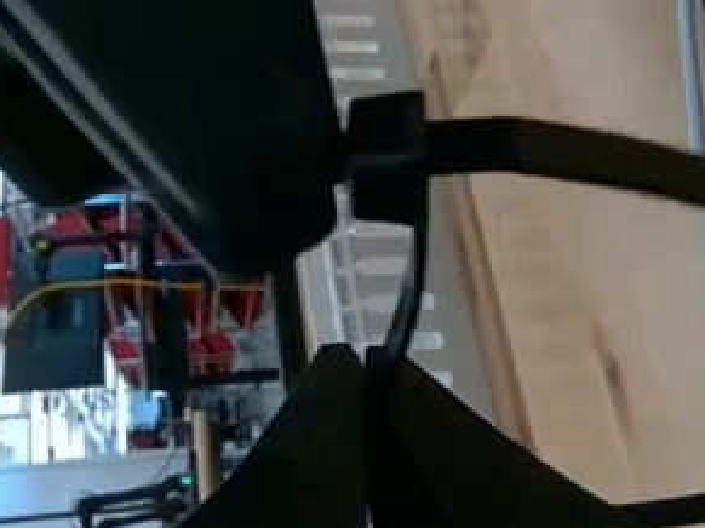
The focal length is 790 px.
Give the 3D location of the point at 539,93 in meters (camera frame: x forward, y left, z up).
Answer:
(0.177, -0.041, 0.038)

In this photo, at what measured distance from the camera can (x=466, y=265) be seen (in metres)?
0.229

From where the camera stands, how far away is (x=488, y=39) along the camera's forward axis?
19.9cm

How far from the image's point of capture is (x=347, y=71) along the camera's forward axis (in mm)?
309

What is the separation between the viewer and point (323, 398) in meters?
0.087

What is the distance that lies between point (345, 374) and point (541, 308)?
0.342ft

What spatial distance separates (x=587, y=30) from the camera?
156mm

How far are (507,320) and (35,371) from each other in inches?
118.25

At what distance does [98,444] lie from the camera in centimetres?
311.8

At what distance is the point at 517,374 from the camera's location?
20.3 centimetres

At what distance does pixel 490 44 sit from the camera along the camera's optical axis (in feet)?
0.648

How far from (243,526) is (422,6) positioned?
210mm

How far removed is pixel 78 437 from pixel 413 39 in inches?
124.39

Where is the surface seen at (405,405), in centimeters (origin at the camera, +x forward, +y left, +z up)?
(8.6, -0.6, -1.5)

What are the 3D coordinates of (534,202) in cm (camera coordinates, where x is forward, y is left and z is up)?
(18.8, -4.2, 1.5)

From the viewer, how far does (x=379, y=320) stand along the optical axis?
266 mm
